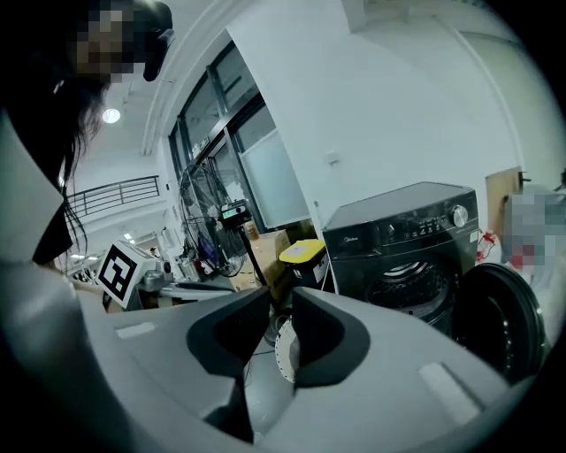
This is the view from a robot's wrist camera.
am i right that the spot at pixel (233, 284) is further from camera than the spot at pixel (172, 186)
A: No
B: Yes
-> A
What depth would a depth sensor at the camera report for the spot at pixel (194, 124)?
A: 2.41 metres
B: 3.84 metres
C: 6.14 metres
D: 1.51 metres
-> A
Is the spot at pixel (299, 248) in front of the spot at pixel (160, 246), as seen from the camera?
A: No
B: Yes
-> B
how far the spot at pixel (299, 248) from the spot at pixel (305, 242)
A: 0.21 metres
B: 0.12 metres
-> B
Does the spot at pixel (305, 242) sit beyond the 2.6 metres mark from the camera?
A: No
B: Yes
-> A
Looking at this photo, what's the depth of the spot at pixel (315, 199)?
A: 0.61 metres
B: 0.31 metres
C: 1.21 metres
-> C
